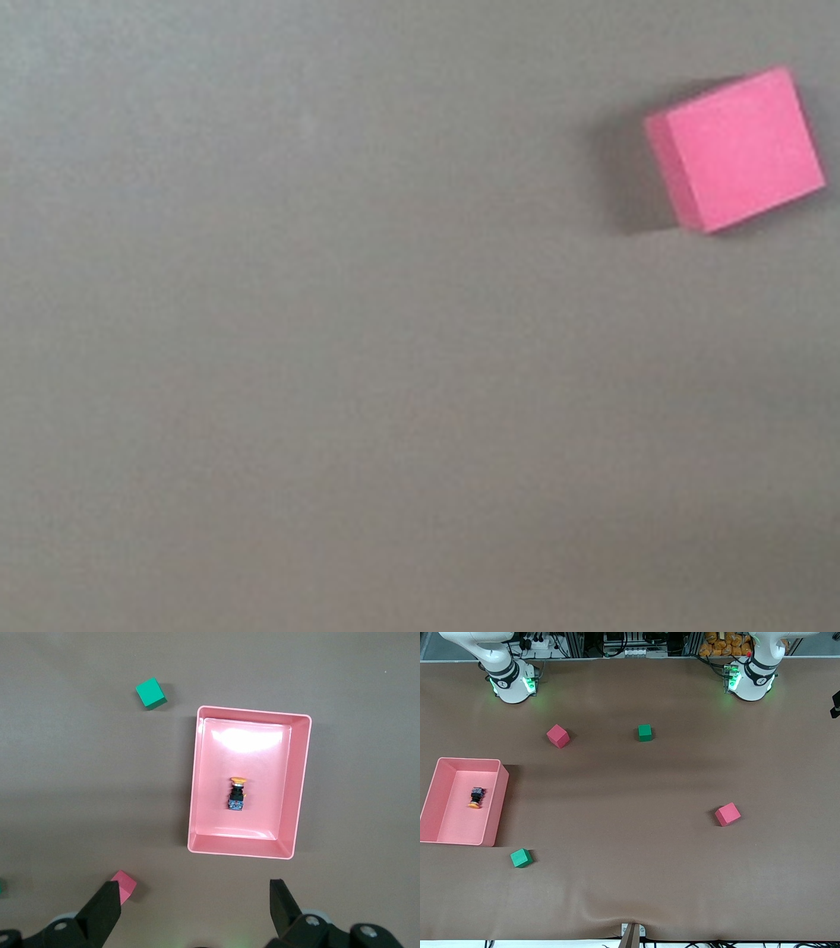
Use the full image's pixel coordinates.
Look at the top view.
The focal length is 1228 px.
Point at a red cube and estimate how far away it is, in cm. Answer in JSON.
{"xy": [733, 150], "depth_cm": 56.9}
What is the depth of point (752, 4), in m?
0.609
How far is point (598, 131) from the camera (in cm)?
62.2
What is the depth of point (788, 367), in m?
0.644
